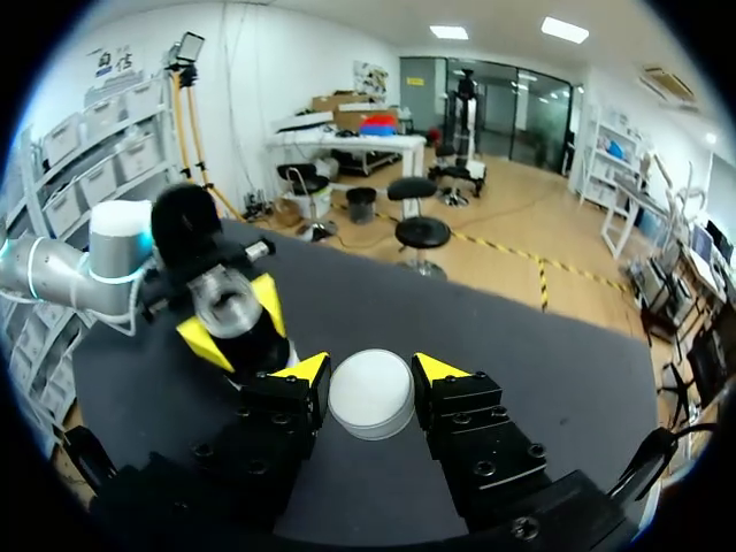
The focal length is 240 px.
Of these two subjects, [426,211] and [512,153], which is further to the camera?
[512,153]

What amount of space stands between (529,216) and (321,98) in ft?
9.573

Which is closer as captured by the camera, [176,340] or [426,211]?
[176,340]

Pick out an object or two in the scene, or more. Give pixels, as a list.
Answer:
- plain white cap [370, 395]

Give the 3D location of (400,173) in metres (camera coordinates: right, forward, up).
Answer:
(0.384, 3.242, 1.393)

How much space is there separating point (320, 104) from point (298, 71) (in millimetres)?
573

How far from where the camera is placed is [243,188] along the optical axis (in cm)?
222.5

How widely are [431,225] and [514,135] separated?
4.826 meters

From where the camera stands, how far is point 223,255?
189mm

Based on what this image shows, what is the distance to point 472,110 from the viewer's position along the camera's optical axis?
2.218m

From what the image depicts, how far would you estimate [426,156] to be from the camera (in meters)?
3.952

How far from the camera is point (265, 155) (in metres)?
2.333

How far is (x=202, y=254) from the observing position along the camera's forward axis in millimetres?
185

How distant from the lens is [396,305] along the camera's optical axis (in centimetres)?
36.7

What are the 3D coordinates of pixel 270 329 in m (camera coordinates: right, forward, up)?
(-0.068, 0.148, -0.039)

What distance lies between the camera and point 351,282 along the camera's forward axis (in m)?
0.412

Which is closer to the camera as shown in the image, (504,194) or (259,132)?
(259,132)

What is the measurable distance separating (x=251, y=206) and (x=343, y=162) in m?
1.459
